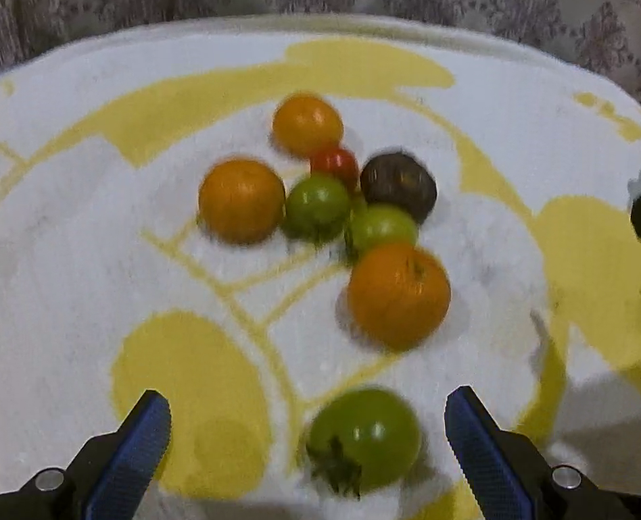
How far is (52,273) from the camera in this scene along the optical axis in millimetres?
158

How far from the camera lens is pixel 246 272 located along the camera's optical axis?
6.80 inches

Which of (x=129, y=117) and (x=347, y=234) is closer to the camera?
(x=347, y=234)

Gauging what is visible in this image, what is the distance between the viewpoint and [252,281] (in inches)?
6.70

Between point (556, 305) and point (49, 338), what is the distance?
224 mm

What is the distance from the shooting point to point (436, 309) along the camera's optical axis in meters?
0.14

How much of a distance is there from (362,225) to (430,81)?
22.3 cm

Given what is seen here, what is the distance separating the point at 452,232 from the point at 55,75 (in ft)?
1.15

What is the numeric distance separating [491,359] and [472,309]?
2.5 cm

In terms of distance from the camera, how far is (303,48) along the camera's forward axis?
35.2 centimetres

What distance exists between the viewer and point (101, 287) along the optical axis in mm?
157

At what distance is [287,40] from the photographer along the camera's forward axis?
0.37m

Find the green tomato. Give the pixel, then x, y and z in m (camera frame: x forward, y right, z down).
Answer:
[366,437], at (0.103, 0.013, 0.047)

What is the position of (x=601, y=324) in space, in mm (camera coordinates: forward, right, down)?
(171, 139, 30)

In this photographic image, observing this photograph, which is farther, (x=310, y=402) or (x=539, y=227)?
(x=539, y=227)

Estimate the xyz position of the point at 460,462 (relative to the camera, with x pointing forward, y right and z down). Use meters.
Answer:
(0.100, 0.039, 0.055)

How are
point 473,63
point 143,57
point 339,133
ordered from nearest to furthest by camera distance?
1. point 339,133
2. point 143,57
3. point 473,63

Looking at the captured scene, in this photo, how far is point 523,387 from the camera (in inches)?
5.77
